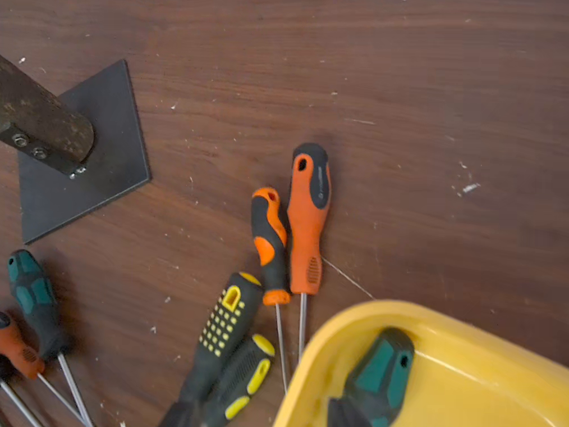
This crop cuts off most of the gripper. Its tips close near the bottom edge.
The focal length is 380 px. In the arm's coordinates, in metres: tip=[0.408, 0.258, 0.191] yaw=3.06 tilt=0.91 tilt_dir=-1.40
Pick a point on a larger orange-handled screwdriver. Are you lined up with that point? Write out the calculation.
Larger orange-handled screwdriver: at (310, 186)
Where the gripper would land if it went straight down: (337, 401)
Error right in the picture ≈ -0.004 m
Error up in the picture ≈ 0.131 m
Picture right, in the arm's axes = (cos(yaw), sin(yaw)) = (cos(3.06), sin(3.06)) = (-0.997, 0.082)
Picture up, in the arm's axes = (-sin(yaw), cos(yaw)) = (-0.082, -0.997)
Move = error right * picture right + error up * picture up = -0.004 * (-0.997, 0.082) + 0.131 * (-0.082, -0.997) = (-0.007, -0.131) m
Target = tip + move = (0.408, 0.258) + (-0.007, -0.131) = (0.401, 0.127) m
Length of the move = sqrt((-0.007)^2 + (-0.131)^2) = 0.131 m
Lined up (within 0.02 m)? 0.131 >= 0.02, so no
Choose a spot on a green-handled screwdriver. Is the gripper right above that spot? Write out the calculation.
Green-handled screwdriver: at (377, 380)
Where the gripper would land if it went straight down: (337, 401)
Error right in the picture ≈ 0.027 m
Error up in the picture ≈ 0.011 m
Picture right, in the arm's axes = (cos(yaw), sin(yaw)) = (cos(3.06), sin(3.06)) = (-0.997, 0.082)
Picture up, in the arm's axes = (-sin(yaw), cos(yaw)) = (-0.082, -0.997)
Move = error right * picture right + error up * picture up = 0.027 * (-0.997, 0.082) + 0.011 * (-0.082, -0.997) = (-0.028, -0.009) m
Target = tip + move = (0.408, 0.258) + (-0.028, -0.009) = (0.380, 0.249) m
Length of the move = sqrt((-0.028)^2 + (-0.009)^2) = 0.029 m
Lined up (within 0.02 m)? 0.029 >= 0.02, so no
